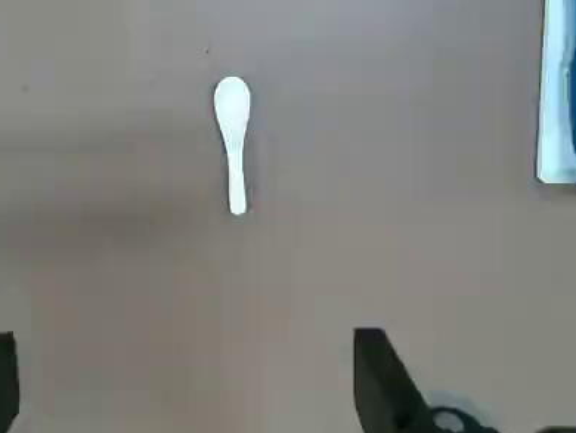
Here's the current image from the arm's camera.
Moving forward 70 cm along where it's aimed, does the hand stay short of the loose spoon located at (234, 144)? Nope
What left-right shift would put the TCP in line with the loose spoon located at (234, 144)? Roughly 0.8 in right.
